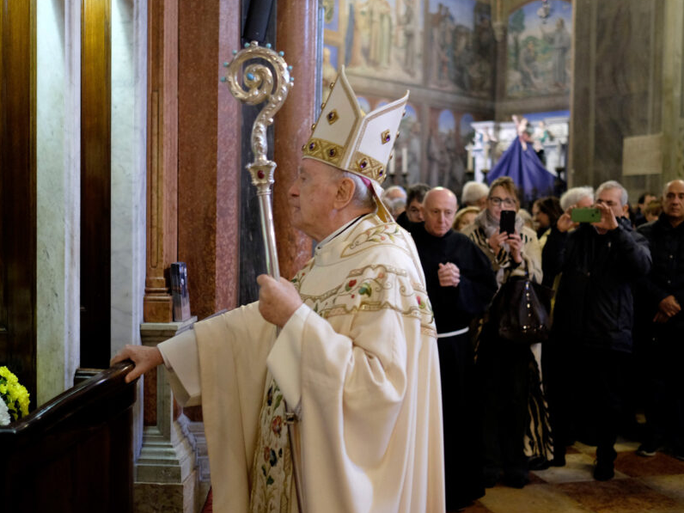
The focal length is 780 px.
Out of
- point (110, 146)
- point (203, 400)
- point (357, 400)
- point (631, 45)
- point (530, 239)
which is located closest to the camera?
point (357, 400)

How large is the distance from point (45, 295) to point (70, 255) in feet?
0.62

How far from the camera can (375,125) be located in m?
2.49

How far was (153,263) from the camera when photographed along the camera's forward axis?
13.2ft

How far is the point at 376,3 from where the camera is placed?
787 inches

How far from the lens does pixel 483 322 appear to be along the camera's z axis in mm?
5118

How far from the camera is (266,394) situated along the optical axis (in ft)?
8.26

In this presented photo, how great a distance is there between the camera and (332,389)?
2.02m

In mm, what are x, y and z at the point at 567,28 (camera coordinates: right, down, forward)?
(6231, -6292, 21404)

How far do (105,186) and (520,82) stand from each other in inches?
782

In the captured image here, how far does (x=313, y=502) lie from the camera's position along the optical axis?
2100mm

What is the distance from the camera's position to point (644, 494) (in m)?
4.79

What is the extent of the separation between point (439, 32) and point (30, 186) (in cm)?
1959

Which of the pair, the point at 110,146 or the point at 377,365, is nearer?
the point at 377,365

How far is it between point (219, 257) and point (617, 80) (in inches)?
354

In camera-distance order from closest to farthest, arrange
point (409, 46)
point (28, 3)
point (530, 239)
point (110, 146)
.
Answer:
point (28, 3), point (110, 146), point (530, 239), point (409, 46)

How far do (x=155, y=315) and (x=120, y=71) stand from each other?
121 centimetres

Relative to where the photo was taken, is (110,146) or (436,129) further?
(436,129)

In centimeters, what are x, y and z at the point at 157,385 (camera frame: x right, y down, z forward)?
(-95, 66, 403)

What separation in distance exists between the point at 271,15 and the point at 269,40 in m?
0.19

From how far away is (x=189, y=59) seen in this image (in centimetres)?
429

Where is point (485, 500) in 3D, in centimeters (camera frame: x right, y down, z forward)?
(87, 148, 469)
